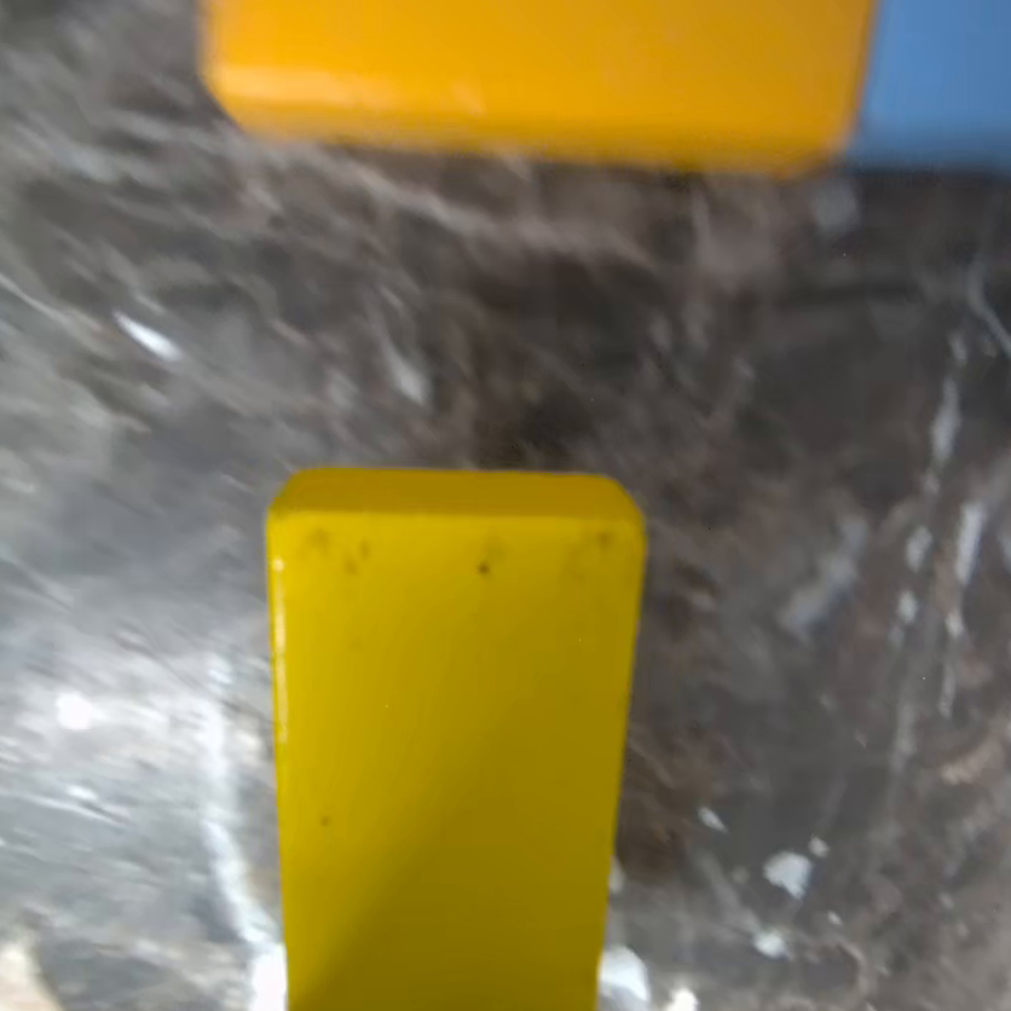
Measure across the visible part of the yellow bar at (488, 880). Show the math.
Physical size ≈ 2.9 cm
Edge pixels: (283, 880), (606, 880)
Apparent size = 606 - 283 = 323 px
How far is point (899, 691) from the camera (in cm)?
10.3
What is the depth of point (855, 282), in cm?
9.1
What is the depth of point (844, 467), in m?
0.10
